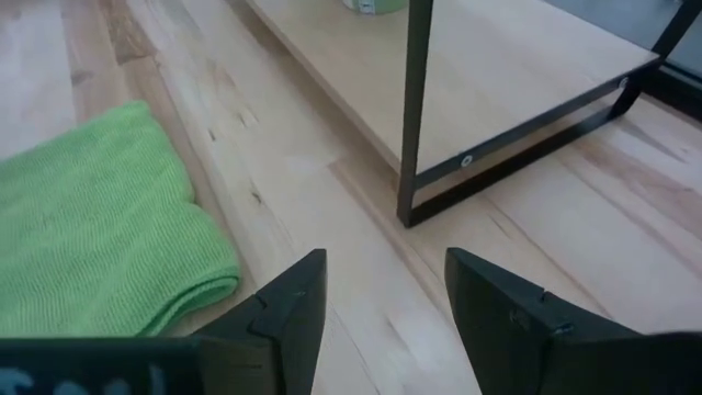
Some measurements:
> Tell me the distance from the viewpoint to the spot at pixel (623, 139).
around 25.0cm
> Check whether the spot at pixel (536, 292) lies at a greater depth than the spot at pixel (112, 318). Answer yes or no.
no
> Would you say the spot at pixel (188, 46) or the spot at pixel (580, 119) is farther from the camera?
the spot at pixel (188, 46)
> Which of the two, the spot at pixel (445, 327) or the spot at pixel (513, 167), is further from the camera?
the spot at pixel (513, 167)
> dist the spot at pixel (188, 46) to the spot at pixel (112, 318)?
around 29.3cm
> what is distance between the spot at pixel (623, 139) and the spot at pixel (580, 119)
around 3.1cm
